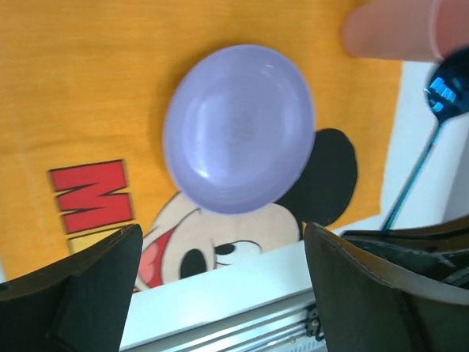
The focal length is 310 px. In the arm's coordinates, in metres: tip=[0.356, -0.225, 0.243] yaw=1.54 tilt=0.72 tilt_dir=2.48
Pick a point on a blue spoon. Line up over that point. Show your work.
Blue spoon: pixel (447, 91)
Spot straight below the gripper: (131, 154)
Error right in the picture ≈ 0.170 m
Error up in the picture ≈ 0.063 m
Picture right, in the arm's axes = (cos(yaw), sin(yaw)) = (cos(1.54), sin(1.54)) = (0.031, 1.000)
Picture up, in the arm's axes = (-sin(yaw), cos(yaw)) = (-1.000, 0.031)
Move = error right × picture right + error up × picture up = 0.170 × (0.031, 1.000) + 0.063 × (-1.000, 0.031) = (-0.058, 0.172) m
Goal = tip + move = (0.356, -0.225) + (-0.058, 0.172) = (0.298, -0.053) m
Distance to move = √((-0.058)² + 0.172²) = 0.182 m
Lined up to begin with (within 0.02 m)? 0.182 ≥ 0.02, so no
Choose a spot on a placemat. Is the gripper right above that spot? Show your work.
Placemat: pixel (72, 79)
Spot straight below the gripper: (131, 154)
Error right in the picture ≈ -0.049 m
Error up in the picture ≈ 0.078 m
Picture right, in the arm's axes = (cos(yaw), sin(yaw)) = (cos(1.54), sin(1.54)) = (0.031, 1.000)
Picture up, in the arm's axes = (-sin(yaw), cos(yaw)) = (-1.000, 0.031)
Move = error right × picture right + error up × picture up = -0.049 × (0.031, 1.000) + 0.078 × (-1.000, 0.031) = (-0.080, -0.047) m
Goal = tip + move = (0.356, -0.225) + (-0.080, -0.047) = (0.276, -0.272) m
Distance to move = √((-0.080)² + (-0.047)²) = 0.093 m
Lined up (within 0.02 m)? 0.093 ≥ 0.02, so no
